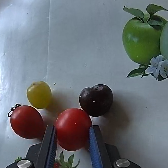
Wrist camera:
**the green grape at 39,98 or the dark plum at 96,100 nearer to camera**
The dark plum, by the look of it.

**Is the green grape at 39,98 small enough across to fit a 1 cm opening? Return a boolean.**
False

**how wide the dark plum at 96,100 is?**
Just about 2.7 cm.

